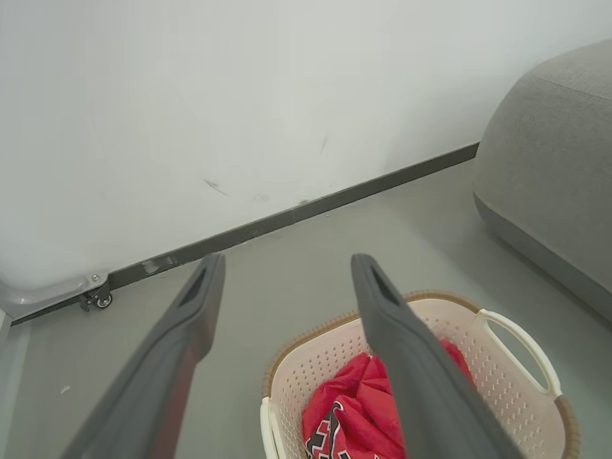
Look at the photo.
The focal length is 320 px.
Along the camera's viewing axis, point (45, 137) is 21.0 inches out.
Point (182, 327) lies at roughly 3.0 inches from the camera.
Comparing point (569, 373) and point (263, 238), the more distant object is point (263, 238).
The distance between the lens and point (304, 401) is 18.5 inches.
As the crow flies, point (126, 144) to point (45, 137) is 5.2 inches.
